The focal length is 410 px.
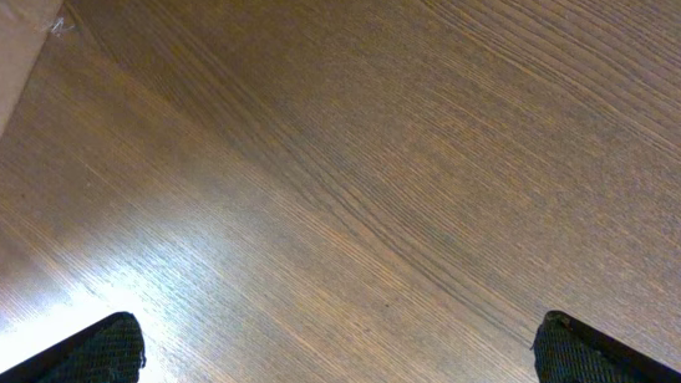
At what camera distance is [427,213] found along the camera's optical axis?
1.004 ft

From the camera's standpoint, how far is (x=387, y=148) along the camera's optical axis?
0.31m

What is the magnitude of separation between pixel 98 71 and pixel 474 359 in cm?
40.9

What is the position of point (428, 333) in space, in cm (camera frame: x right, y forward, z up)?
(6.8, 31.2, -11.0)

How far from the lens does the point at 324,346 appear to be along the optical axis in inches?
13.17

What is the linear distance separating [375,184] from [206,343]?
0.691ft

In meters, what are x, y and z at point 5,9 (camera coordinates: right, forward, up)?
(-0.293, 0.352, 0.160)

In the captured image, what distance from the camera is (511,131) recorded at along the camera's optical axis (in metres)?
0.29

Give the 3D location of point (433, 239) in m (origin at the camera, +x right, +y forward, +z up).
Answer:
(0.071, 0.306, -0.036)

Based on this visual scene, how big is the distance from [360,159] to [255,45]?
12.9 cm

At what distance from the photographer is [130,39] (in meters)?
0.36

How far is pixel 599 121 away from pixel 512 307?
145mm

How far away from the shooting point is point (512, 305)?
0.29 metres

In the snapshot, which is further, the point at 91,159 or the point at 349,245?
the point at 91,159

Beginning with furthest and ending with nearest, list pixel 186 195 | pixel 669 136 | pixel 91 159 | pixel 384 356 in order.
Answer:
pixel 91 159 → pixel 186 195 → pixel 384 356 → pixel 669 136

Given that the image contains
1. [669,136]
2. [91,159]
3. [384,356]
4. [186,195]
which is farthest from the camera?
[91,159]

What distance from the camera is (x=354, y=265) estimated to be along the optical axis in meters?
0.32

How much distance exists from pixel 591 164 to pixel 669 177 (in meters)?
0.05

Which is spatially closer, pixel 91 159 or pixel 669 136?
pixel 669 136

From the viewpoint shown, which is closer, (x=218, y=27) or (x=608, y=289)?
(x=608, y=289)

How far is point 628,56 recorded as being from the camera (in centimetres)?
26.6

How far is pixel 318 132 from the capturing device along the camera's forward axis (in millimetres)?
323

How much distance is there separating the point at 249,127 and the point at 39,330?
0.31 m
